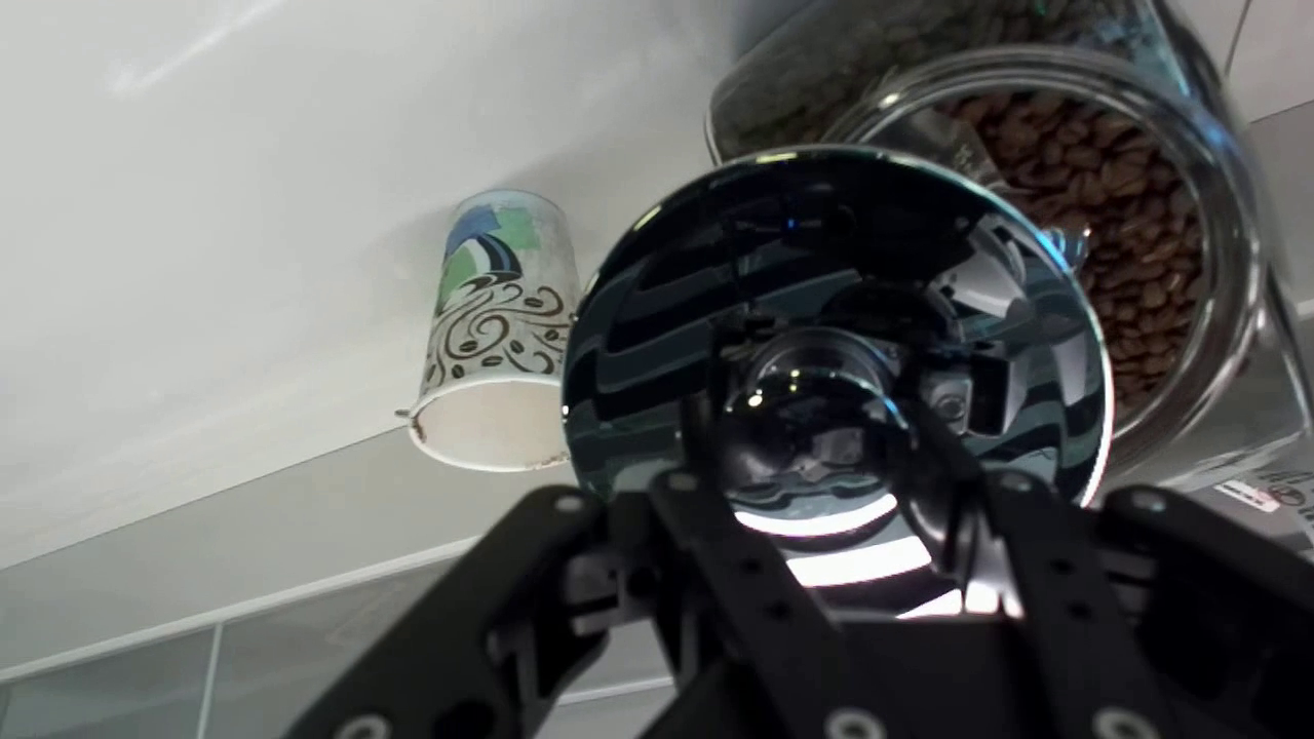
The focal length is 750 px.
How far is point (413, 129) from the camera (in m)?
0.324
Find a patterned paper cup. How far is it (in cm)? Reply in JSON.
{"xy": [498, 299], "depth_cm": 32.1}
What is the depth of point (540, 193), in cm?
36.4
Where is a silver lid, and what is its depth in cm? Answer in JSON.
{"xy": [657, 309], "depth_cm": 18.1}
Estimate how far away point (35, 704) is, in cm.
63.1
